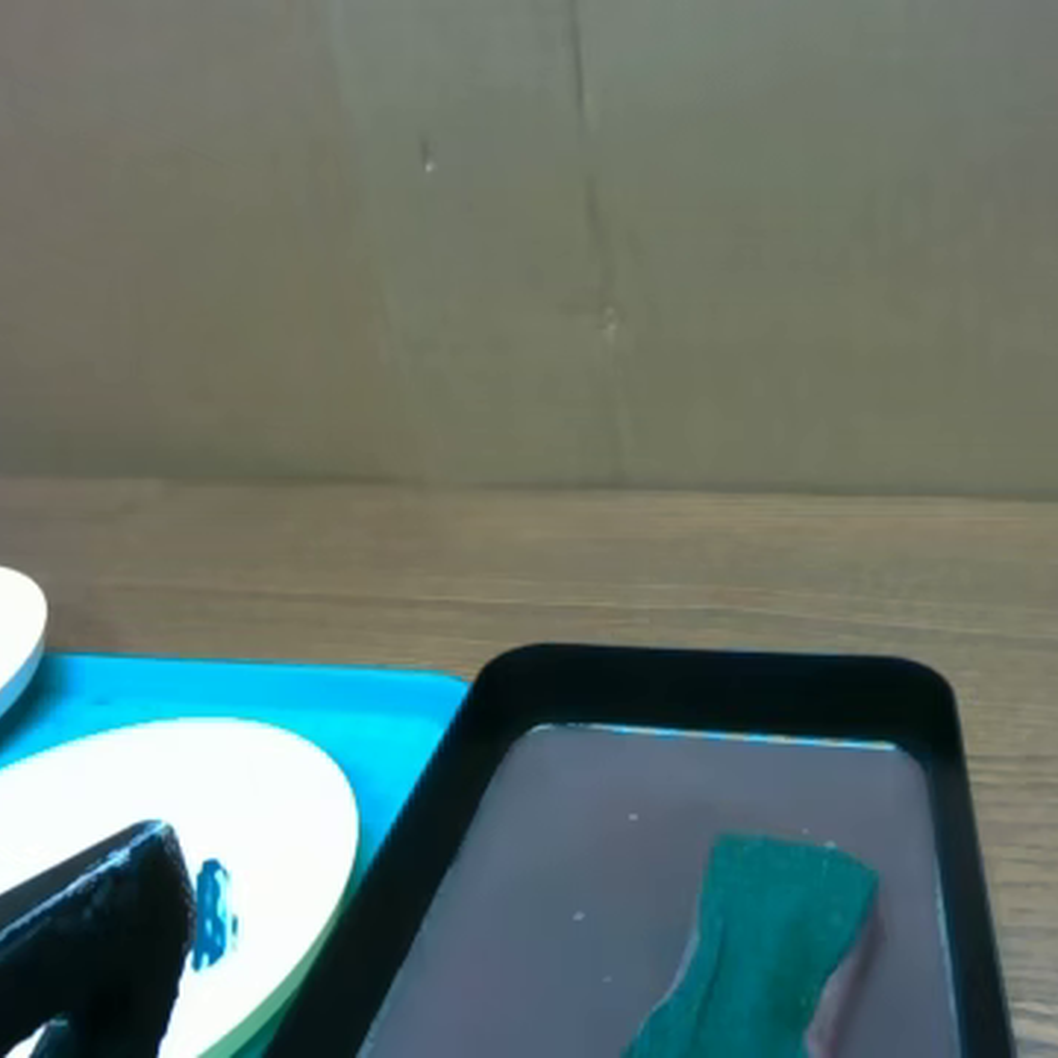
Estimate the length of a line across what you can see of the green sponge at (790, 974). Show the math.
Physical span ≈ 4.4 cm
Opposite edges: (692, 939), (844, 993)
Apparent span = √((844 − 692)² + (993 − 939)²) = 161 px
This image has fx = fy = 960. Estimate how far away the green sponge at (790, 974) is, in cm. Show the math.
Depth = focal length × physical span ÷ apparent span = 960 × 4.4 ÷ 161 = 26.2 cm
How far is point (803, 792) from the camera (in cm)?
35.9
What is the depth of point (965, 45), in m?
0.48
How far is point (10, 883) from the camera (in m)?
0.35
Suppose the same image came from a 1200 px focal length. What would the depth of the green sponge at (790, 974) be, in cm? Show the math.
Depth = focal length × physical span ÷ apparent span = 1200 × 4.4 ÷ 161 = 32.8 cm
